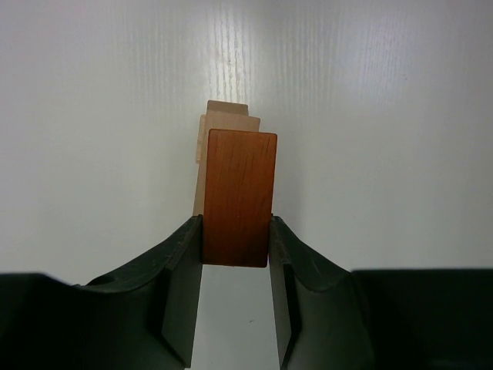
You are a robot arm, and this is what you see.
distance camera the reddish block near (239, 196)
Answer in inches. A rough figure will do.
5 inches.

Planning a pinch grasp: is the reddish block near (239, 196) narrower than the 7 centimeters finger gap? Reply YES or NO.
YES.

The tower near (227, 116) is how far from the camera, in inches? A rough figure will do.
7 inches.

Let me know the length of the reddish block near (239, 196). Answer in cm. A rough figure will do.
6 centimeters.

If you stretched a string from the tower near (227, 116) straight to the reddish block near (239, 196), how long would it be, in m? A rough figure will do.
0.06 meters.

